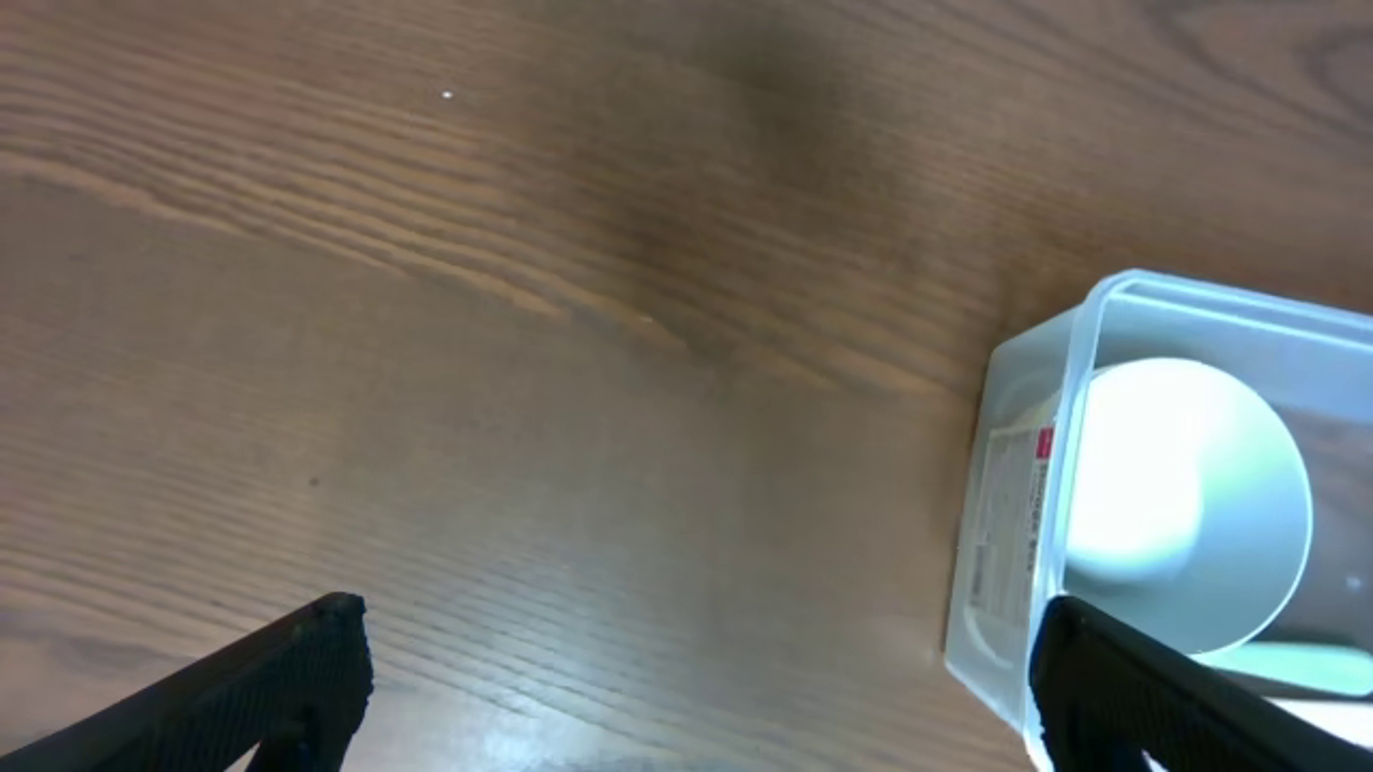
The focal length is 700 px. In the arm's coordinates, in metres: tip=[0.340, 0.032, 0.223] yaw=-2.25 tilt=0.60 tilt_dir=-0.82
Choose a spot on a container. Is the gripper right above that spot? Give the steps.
Container: at (1294, 346)
Where the gripper would land: (644, 528)
Error right in the image ≈ 0.262 m
Error up in the image ≈ 0.078 m
Image right, in the arm's axes = (cos(yaw), sin(yaw)) = (cos(-2.25), sin(-2.25)) = (-0.628, -0.778)
Image up, in the arm's axes = (-sin(yaw), cos(yaw)) = (0.778, -0.628)
Move = error right × image right + error up × image up = 0.262 × (-0.628, -0.778) + 0.078 × (0.778, -0.628) = (-0.104, -0.253) m
Goal = tip + move = (0.340, 0.032) + (-0.104, -0.253) = (0.236, -0.221) m
Length of the move = √((-0.104)² + (-0.253)²) = 0.274 m
Lined up (within 0.02 m)? 0.274 ≥ 0.02, so no
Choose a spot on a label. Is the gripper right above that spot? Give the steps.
Label: at (1017, 447)
Where the gripper would land: (644, 528)
Error right in the image ≈ 0.151 m
Error up in the image ≈ 0.036 m
Image right, in the arm's axes = (cos(yaw), sin(yaw)) = (cos(-2.25), sin(-2.25)) = (-0.628, -0.778)
Image up, in the arm's axes = (-sin(yaw), cos(yaw)) = (0.778, -0.628)
Move = error right × image right + error up × image up = 0.151 × (-0.628, -0.778) + 0.036 × (0.778, -0.628) = (-0.067, -0.140) m
Goal = tip + move = (0.340, 0.032) + (-0.067, -0.140) = (0.273, -0.108) m
Length of the move = √((-0.067)² + (-0.140)²) = 0.155 m
Lined up (within 0.02 m)? 0.155 ≥ 0.02, so no
